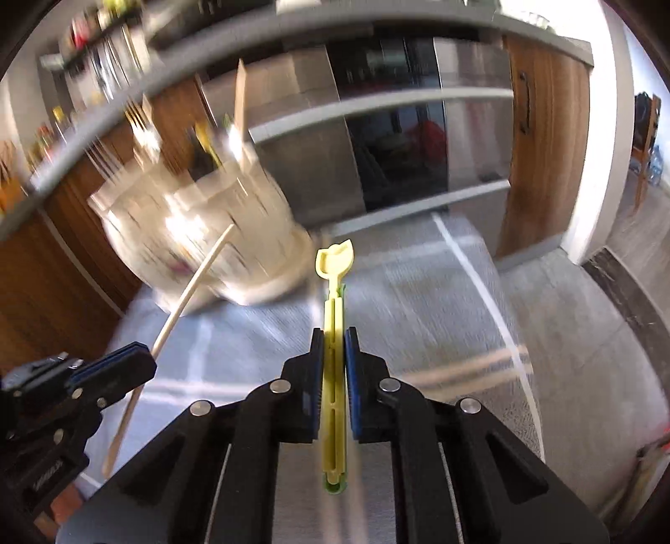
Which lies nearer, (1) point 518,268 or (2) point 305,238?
(2) point 305,238

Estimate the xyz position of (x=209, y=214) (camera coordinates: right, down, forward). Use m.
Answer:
(-0.081, -0.040, 0.154)

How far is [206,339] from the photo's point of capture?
0.693ft

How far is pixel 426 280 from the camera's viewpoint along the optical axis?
197 millimetres

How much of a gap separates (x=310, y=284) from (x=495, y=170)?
1.726ft

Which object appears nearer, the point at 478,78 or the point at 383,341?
the point at 383,341

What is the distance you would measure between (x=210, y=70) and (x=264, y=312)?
38.6 centimetres

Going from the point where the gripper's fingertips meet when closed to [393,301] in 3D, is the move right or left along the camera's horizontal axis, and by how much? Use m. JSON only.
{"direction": "right", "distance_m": 0.046}

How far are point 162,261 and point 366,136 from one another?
14.43 inches

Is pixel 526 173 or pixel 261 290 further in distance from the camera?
pixel 526 173

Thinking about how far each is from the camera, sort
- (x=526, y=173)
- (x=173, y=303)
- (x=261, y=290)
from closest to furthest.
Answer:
1. (x=261, y=290)
2. (x=173, y=303)
3. (x=526, y=173)

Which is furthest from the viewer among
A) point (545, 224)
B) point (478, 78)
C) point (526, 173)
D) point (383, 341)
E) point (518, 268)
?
point (518, 268)

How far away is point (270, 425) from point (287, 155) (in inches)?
16.06

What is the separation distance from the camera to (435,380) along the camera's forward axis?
0.141m

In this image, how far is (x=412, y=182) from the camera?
467 millimetres

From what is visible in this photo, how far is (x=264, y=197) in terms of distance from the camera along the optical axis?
0.569ft

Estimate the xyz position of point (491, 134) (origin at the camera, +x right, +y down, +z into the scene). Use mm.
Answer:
(337, -295, 407)

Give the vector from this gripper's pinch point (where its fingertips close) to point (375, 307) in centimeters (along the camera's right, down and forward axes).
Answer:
(3.2, -1.1, 6.3)

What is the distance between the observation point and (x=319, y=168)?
1.362 ft

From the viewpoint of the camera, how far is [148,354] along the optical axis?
4.06 inches

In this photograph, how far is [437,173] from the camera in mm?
462

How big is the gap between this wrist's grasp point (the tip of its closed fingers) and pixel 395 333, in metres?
0.062

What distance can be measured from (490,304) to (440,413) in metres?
0.128

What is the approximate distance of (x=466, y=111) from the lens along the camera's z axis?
371mm

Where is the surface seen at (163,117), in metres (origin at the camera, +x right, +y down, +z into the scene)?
(-0.267, -0.249, 0.286)

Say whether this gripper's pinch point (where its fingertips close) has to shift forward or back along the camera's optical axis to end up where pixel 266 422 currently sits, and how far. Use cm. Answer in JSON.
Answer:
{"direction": "back", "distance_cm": 6.8}

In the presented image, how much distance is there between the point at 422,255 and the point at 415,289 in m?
0.040
